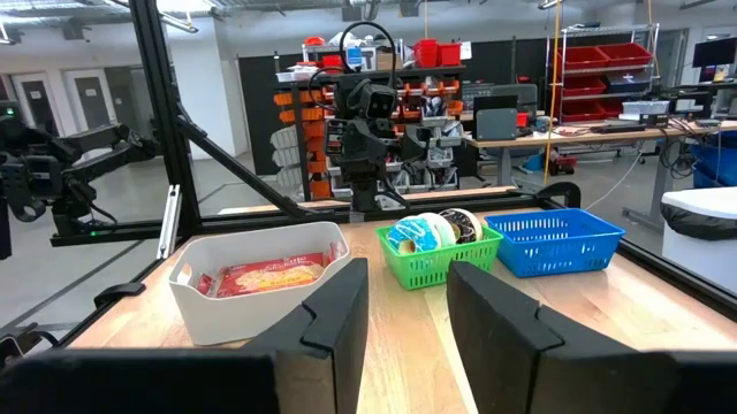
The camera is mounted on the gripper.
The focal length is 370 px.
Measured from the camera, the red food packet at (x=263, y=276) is 450 mm away.
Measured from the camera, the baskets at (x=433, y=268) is 480 mm away.
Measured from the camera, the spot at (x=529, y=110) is 2454 mm away.
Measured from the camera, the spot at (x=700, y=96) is 4132 mm away.
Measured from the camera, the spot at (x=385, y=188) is 790 mm away.
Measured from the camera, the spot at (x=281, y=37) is 4488 mm away.
